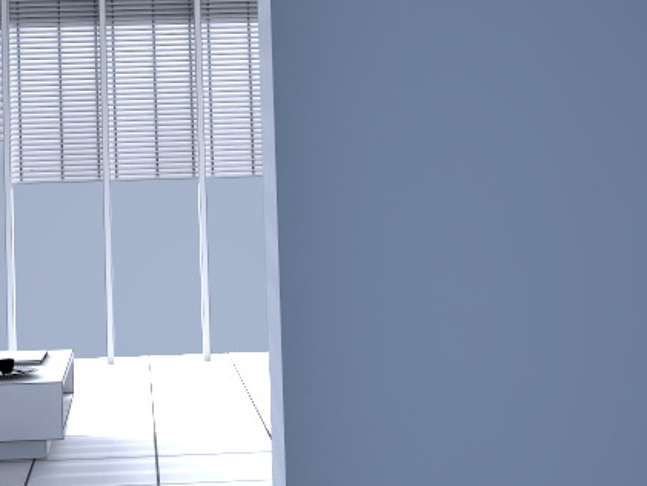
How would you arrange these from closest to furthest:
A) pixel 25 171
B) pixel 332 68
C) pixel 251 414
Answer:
pixel 332 68 < pixel 251 414 < pixel 25 171

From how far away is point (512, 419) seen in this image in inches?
157

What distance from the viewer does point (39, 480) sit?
20.7 ft

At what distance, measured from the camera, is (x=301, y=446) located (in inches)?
154

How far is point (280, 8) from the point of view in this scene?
3842 millimetres

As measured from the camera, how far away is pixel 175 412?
7980mm

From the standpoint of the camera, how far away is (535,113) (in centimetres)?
396

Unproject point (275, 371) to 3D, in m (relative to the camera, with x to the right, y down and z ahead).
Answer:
(-0.13, 0.34, 3.70)

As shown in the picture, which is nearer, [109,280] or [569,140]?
[569,140]

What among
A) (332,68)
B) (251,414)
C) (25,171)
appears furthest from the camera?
(25,171)

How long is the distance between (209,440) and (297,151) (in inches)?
141

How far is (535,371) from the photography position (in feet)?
13.1

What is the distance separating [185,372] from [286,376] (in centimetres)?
570

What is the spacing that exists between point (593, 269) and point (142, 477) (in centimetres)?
301

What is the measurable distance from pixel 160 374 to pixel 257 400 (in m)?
1.32

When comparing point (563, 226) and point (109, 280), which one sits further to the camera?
point (109, 280)

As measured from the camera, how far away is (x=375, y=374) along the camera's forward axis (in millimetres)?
3933

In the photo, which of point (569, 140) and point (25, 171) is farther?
point (25, 171)

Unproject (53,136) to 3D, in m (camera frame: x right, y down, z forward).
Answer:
(-2.01, -0.79, 9.96)

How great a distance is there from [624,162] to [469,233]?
50 cm

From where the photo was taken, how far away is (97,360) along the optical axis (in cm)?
1019

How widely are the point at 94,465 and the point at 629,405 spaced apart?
130 inches

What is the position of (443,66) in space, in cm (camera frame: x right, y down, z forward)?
(34, -51, 392)
